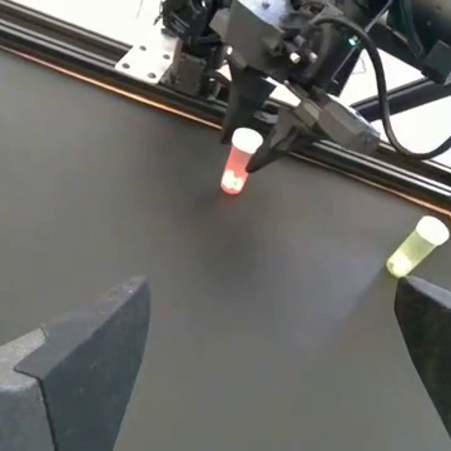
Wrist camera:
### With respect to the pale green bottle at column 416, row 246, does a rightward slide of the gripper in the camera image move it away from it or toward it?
toward it

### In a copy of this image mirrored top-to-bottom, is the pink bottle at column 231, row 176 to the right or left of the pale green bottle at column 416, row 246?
left

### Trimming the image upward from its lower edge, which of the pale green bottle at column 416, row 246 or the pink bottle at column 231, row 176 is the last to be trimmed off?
the pink bottle

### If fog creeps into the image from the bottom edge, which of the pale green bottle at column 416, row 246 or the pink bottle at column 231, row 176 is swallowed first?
the pale green bottle

